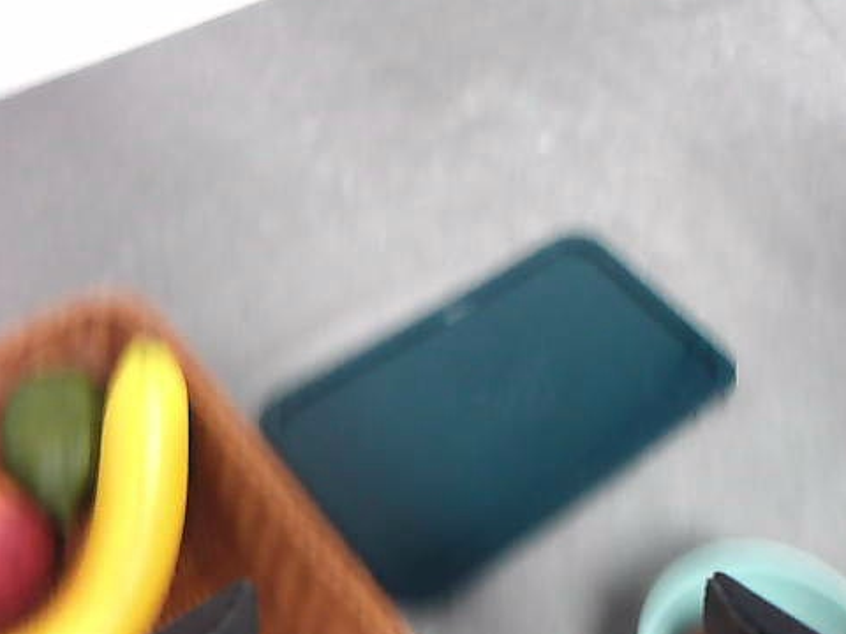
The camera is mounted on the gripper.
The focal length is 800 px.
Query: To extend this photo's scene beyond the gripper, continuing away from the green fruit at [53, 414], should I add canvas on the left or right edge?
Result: right
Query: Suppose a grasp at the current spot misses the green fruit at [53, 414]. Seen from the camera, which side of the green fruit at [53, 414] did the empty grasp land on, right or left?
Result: right
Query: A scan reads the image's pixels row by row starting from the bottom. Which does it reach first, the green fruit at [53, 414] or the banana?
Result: the banana
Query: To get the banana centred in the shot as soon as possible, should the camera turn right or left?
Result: left
